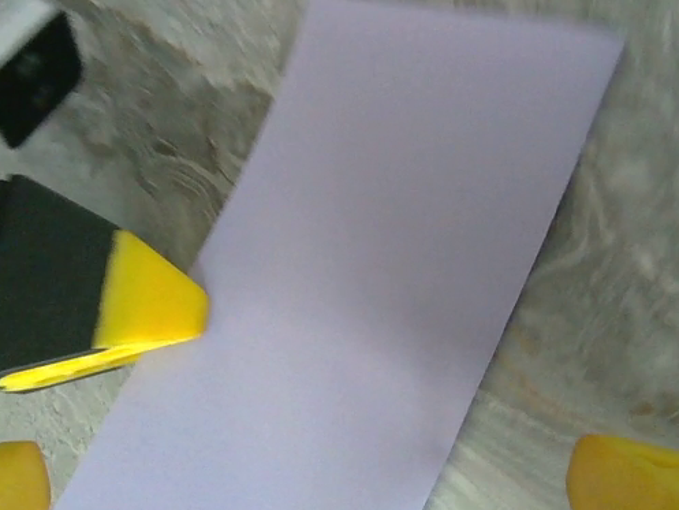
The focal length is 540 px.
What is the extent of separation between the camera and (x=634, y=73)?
145 mm

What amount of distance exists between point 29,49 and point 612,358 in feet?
0.64

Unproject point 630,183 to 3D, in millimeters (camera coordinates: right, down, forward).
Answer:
(75, -18, 143)

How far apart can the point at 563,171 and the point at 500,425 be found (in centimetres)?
7.2

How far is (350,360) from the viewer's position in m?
0.17

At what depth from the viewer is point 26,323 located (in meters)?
0.14

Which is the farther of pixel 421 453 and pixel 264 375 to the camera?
pixel 264 375

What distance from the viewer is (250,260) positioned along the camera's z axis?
18.9cm

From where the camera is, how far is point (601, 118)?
0.483 ft

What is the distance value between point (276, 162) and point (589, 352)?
0.11 metres

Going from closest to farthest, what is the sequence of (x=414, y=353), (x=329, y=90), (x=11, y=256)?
(x=11, y=256) < (x=414, y=353) < (x=329, y=90)

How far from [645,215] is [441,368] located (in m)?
0.07

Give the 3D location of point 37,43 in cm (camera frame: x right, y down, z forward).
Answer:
(-9.7, -6.8, 16.5)

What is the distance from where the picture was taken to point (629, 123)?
0.14m

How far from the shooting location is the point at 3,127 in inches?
6.78

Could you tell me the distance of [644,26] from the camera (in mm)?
145

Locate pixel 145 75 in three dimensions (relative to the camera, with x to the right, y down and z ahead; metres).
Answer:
(-0.081, -0.075, 0.219)

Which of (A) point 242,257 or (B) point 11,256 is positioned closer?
(B) point 11,256

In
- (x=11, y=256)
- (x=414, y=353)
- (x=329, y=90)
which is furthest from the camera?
(x=329, y=90)

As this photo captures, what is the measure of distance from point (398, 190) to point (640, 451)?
10.2 centimetres

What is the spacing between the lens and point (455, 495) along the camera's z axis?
0.15 m

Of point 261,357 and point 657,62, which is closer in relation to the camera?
point 657,62
